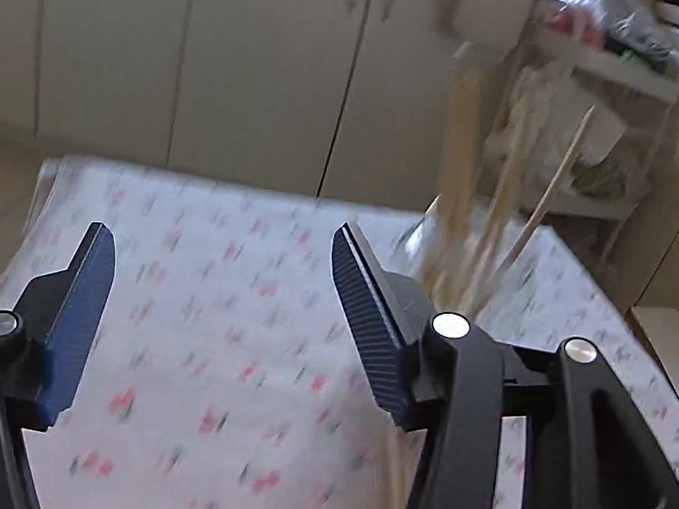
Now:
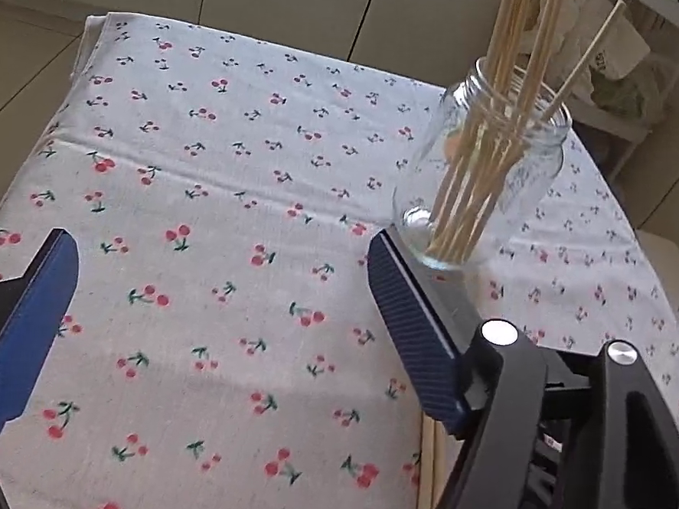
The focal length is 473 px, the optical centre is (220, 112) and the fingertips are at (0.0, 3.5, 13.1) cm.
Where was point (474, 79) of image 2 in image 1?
[431, 221]
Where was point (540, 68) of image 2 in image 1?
[512, 186]
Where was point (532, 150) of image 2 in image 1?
[504, 289]
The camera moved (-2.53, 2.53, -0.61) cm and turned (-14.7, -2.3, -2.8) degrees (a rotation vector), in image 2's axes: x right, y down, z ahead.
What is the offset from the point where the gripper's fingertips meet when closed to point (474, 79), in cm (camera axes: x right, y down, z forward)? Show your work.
In image 1: (431, 221)
Lens distortion: too large to triangulate
Depth by eye: about 22.6 cm
Right of the camera: about 13.5 cm
Down from the camera: about -1.8 cm
From the fingertips = (right, down, depth) - fingertips = (13.5, -1.8, 22.6) - (0.0, 3.5, 13.1) = (13.5, -5.3, 9.5) cm
Between the fingers? no
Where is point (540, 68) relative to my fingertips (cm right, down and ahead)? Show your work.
In image 1: (512, 186)
Lens distortion: too large to triangulate
Depth by eye: about 22.1 cm
Right of the camera: about 18.0 cm
Down from the camera: about -2.5 cm
From the fingertips = (right, down, depth) - fingertips = (18.0, -2.5, 22.1) - (0.0, 3.5, 13.1) = (18.0, -6.0, 9.0) cm
Between the fingers? no
